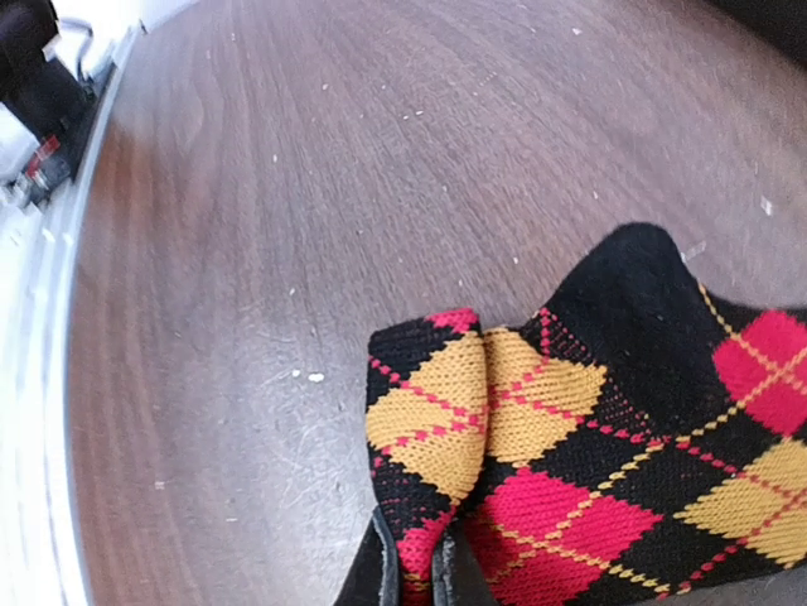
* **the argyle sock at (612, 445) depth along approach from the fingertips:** 0.5cm
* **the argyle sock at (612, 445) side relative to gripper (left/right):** right
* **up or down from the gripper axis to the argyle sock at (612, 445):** up
